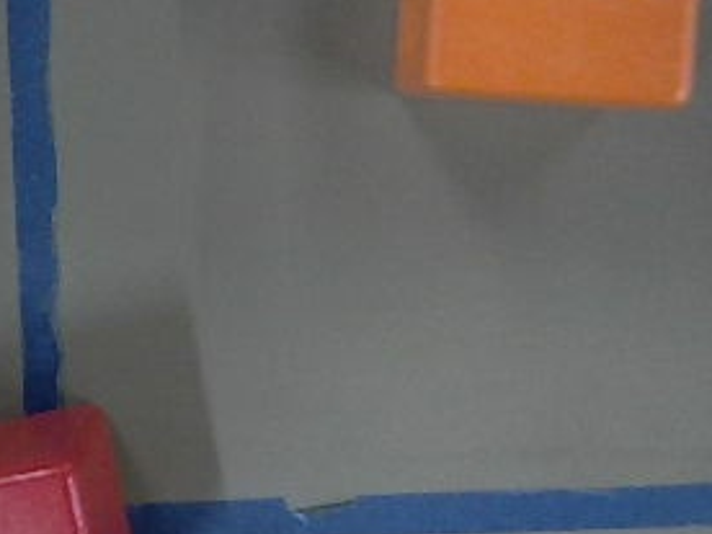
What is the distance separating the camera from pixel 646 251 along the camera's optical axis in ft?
0.923

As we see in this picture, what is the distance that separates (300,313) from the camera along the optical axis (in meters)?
0.275

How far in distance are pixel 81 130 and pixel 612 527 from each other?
5.98 inches

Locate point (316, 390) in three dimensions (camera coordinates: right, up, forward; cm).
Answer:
(-0.9, -2.8, 27.8)

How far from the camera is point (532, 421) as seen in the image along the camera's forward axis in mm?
284

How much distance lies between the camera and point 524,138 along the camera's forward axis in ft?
0.904

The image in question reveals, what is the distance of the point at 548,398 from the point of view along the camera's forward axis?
28.3cm

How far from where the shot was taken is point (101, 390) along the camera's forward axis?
0.897 ft

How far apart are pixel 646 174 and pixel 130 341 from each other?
0.123 m

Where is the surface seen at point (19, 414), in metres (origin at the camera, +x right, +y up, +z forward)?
(-0.077, -0.034, 0.272)

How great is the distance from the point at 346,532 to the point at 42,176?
10.8cm

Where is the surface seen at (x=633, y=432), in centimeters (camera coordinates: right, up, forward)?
(6.3, -3.7, 28.6)

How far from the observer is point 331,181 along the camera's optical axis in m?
0.273

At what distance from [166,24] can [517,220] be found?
0.091 metres

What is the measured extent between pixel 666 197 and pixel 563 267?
2.8 centimetres

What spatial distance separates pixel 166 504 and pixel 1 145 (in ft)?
0.298

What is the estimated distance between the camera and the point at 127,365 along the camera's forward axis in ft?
0.896

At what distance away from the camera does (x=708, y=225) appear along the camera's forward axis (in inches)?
11.09
